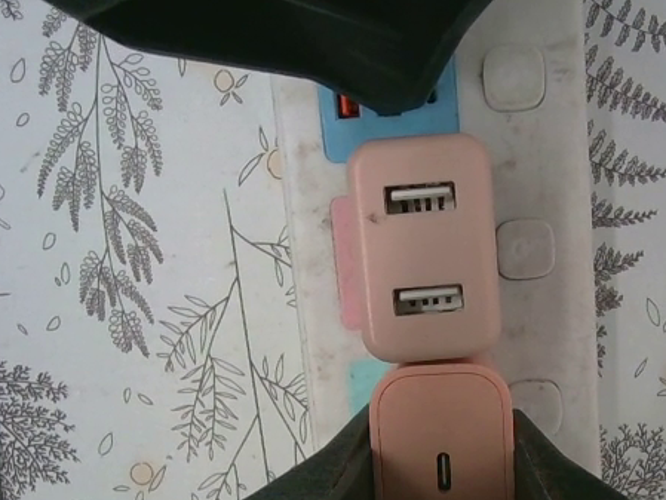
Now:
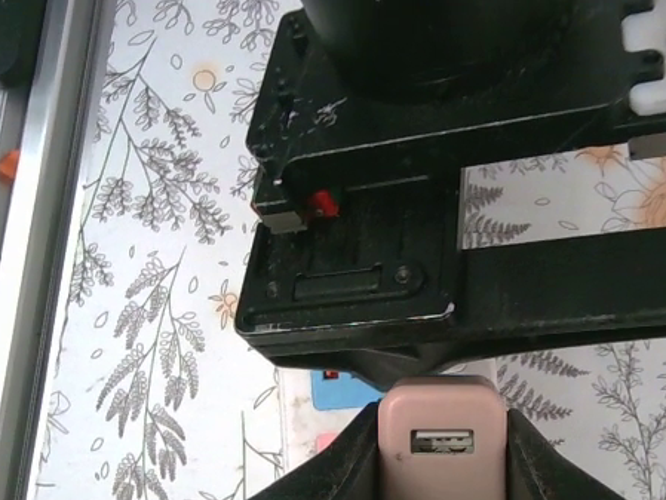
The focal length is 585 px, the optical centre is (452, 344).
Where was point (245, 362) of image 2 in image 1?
[219, 122]
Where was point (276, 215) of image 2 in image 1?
moved
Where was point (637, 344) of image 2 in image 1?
out of view
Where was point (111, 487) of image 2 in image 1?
[78, 294]
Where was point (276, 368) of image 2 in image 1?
[262, 124]
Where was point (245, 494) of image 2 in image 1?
[242, 297]
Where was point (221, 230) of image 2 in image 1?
out of view
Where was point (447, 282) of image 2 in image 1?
out of view
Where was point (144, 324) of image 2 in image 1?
[76, 73]
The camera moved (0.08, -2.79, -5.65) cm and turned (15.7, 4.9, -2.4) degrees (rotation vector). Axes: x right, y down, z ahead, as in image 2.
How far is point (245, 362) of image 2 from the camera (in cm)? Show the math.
Same point in image 1: (219, 122)
Lens distortion: small
Without the rotation = (219, 122) rotated by (-15.7, -4.9, 2.4) degrees = (182, 277)
Shift in y = 277 - 362 = -85 px
Pixels from centre = 277 - 344 = -67 px
Depth = (focal length * move down - pixels from centre * move ahead) / shift = (585 * (-2.79) - (-67) * (-5.65)) / (-85) = (-1632.15 - 378.55) / (-85) = -2010.7 / (-85) = 23.7 cm
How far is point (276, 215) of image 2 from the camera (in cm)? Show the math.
Same point in image 1: it moved, so can't triangulate
Depth ≈ 12.6 cm
